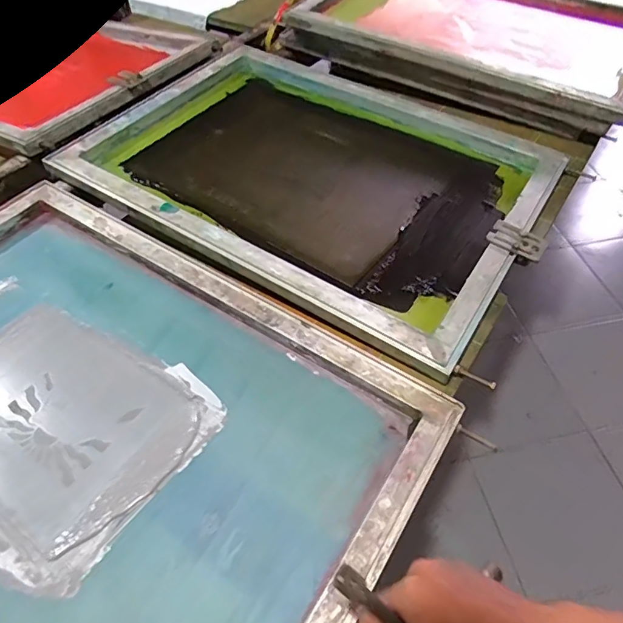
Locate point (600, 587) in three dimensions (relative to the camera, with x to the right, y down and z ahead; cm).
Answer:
(80.2, 76.5, 133.1)

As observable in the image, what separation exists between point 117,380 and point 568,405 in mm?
1614

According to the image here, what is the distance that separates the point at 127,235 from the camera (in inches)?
28.62

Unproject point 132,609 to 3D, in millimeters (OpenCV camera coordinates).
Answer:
(-166, 276, 444)

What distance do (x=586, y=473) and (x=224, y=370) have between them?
4.690 ft

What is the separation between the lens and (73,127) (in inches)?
37.80

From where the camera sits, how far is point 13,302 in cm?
68.4

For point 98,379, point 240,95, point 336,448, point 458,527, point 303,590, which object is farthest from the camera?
point 458,527

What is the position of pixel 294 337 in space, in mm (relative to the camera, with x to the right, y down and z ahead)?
(-22, 32, 605)

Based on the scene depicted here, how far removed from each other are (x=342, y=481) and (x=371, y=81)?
0.992 m

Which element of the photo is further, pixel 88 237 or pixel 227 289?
pixel 88 237

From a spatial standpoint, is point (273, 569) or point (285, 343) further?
point (285, 343)

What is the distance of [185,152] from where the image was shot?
3.048 feet

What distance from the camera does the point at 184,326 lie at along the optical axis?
648 millimetres

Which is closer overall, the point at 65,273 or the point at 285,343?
the point at 285,343

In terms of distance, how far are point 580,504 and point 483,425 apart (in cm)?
36.1

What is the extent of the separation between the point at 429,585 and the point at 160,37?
1.450 meters

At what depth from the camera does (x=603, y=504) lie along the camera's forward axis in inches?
58.55

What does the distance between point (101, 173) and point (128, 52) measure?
25.63 inches

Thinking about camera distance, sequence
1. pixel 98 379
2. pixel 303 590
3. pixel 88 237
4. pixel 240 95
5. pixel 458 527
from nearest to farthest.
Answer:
pixel 303 590
pixel 98 379
pixel 88 237
pixel 240 95
pixel 458 527

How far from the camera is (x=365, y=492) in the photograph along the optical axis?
493 millimetres

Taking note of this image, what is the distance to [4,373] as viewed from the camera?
60.6 cm

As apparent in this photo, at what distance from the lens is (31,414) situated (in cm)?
56.5
